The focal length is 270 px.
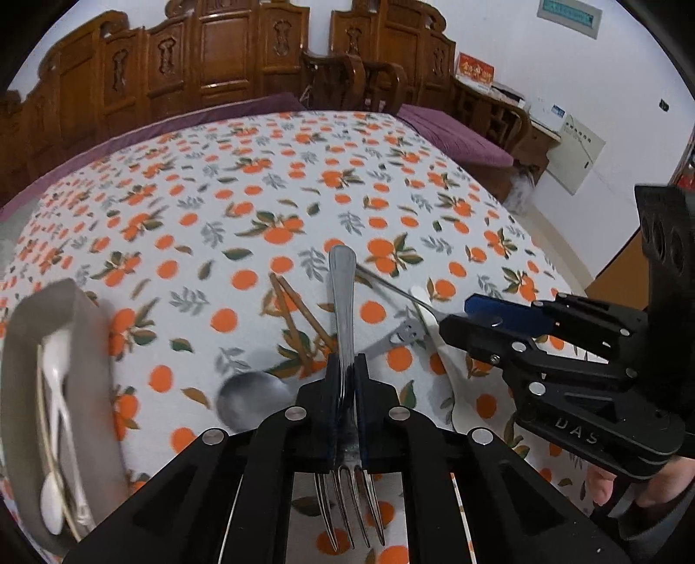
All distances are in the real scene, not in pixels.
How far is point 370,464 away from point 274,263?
189 millimetres

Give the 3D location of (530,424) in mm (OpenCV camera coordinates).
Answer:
(67, 47, 72)

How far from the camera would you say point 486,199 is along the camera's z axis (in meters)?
0.36

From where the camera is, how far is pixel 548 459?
0.490 ft

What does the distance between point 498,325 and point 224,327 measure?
18.2 centimetres

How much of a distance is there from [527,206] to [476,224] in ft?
5.08

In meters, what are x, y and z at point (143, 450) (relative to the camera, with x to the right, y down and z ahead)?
(-0.137, 0.105, 0.118)

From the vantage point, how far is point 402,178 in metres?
0.35

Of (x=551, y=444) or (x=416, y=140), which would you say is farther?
(x=416, y=140)

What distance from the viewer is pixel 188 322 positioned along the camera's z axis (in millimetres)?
179

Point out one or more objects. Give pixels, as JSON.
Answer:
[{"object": "metal fork", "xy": [343, 303]}, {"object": "grey metal utensil box", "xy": [82, 347]}]

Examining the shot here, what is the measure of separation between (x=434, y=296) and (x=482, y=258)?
0.10m

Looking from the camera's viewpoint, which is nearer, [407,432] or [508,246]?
[407,432]

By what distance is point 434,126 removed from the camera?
0.81 meters

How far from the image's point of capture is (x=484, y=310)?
152 mm

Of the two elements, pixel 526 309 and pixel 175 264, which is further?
pixel 175 264

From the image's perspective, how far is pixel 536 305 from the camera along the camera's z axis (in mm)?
130

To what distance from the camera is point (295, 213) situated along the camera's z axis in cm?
26.5
